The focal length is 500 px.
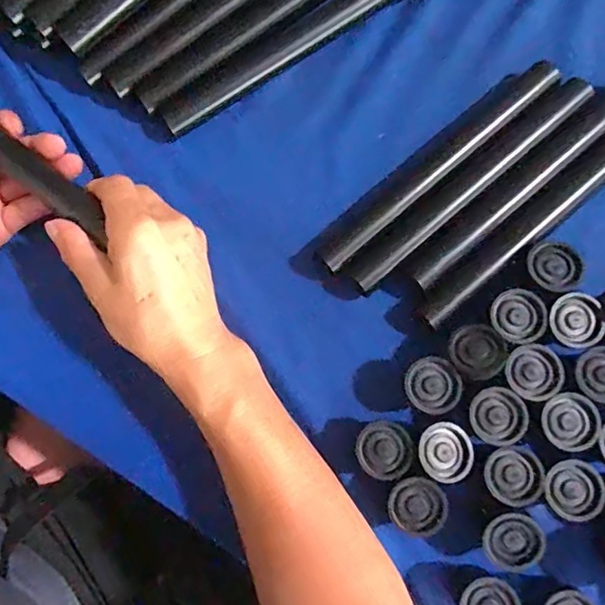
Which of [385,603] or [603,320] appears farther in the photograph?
[603,320]

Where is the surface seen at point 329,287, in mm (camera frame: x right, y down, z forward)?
(19, -11, 361)

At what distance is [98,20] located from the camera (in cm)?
36.6

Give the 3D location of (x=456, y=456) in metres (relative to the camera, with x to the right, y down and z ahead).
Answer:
(0.097, 0.096, 0.320)

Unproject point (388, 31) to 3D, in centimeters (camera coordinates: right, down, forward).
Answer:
(6.8, -21.3, 39.2)

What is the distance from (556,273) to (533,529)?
0.16 meters

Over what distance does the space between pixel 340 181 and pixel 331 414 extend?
0.572 ft

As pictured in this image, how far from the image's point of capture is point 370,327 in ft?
1.18

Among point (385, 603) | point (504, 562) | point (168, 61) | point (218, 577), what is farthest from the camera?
point (218, 577)

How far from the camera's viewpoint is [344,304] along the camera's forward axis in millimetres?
362

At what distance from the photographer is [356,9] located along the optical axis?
381 millimetres

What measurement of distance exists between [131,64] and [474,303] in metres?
0.31

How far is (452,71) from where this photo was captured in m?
0.39

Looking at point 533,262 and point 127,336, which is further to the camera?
point 533,262

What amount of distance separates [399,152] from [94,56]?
245mm

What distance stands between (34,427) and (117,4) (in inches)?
15.60

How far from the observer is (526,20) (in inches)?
15.58

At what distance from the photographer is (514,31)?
395 millimetres

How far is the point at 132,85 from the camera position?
0.38 meters

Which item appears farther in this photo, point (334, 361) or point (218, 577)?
point (218, 577)

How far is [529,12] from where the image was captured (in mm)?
397

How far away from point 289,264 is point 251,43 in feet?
0.57

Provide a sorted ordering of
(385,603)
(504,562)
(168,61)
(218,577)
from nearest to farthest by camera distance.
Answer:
(385,603) < (504,562) < (168,61) < (218,577)
